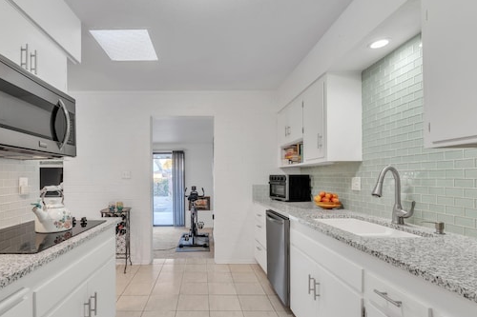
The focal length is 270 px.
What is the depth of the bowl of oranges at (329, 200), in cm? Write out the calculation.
Edge pixels: (313, 201), (340, 201)
Physical size ≈ 26.8 cm
Apparent size = 340 - 313 = 27 px
Depth = focal length × physical size / apparent size = 270 × 26.8 / 27 = 268.0 cm
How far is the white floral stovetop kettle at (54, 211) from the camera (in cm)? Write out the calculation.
Edge pixels: (52, 185), (52, 232)
Physical size ≈ 27.5 cm
Apparent size = 232 - 185 = 47 px
Depth = focal length × physical size / apparent size = 270 × 27.5 / 47 = 158.0 cm
